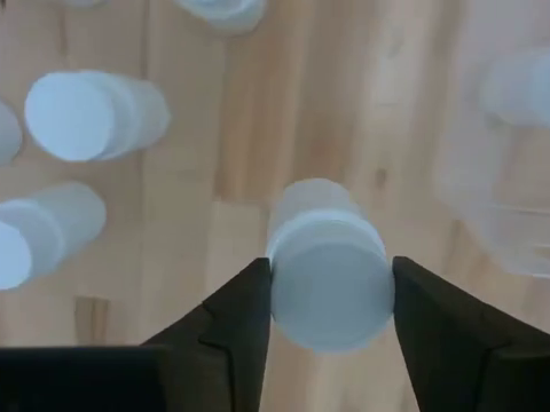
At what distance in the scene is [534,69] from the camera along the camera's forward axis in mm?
162

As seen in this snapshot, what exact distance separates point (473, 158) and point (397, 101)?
0.200ft

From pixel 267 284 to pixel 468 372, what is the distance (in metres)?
0.045

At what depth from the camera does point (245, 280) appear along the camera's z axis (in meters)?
0.088

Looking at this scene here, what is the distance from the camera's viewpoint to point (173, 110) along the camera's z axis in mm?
222

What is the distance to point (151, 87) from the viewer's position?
0.212 m

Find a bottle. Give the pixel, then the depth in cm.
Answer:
(328,272), 9.8 cm

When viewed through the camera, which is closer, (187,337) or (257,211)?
(187,337)

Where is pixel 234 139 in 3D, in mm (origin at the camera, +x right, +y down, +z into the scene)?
(-24, -40, 225)

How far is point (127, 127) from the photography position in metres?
0.167

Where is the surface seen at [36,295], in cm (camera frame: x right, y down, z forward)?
(-16.1, 6.1, 25.8)

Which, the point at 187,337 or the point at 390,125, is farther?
the point at 390,125

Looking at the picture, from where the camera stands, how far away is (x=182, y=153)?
0.228 metres

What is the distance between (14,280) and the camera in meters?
0.176

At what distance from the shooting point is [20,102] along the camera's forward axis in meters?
0.223

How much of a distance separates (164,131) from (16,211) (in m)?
0.083

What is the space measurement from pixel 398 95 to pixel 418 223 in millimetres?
82

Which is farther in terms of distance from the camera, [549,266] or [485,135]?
[549,266]
